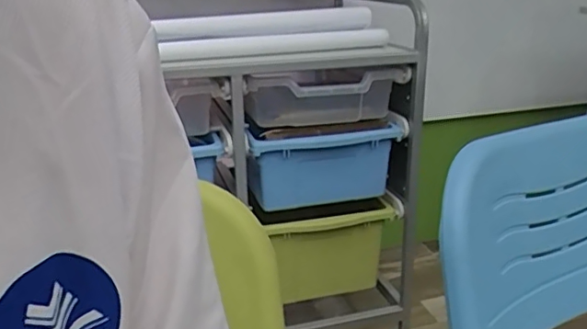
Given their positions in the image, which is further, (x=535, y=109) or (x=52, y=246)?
(x=535, y=109)

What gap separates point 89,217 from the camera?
0.756 ft

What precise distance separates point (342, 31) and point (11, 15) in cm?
93.5

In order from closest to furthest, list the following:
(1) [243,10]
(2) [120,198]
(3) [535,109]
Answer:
(2) [120,198] < (1) [243,10] < (3) [535,109]

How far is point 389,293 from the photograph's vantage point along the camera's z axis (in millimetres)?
1303

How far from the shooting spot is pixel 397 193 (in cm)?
112.3

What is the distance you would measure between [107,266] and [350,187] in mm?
876

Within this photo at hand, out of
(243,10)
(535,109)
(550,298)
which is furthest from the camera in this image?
(535,109)

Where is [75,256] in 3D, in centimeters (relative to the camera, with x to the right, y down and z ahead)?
(-9.0, 3.8, 22.8)

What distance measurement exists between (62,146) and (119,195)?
35 mm

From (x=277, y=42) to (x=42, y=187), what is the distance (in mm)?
1044

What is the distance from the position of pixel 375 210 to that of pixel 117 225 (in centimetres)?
92.8

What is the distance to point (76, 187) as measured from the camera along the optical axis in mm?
224

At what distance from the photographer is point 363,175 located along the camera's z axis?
1.08 meters

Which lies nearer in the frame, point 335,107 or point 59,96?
point 59,96

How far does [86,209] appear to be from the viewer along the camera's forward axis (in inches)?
9.01

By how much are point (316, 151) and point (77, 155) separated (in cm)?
81.4

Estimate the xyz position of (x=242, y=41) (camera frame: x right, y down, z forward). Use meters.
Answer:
(-0.115, -0.278, 1.250)

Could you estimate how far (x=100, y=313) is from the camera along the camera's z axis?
0.24 meters

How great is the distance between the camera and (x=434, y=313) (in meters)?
1.41

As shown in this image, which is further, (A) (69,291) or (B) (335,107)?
(B) (335,107)

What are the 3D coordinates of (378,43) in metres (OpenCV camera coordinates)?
(0.162, -0.230, 1.052)

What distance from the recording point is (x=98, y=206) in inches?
9.20
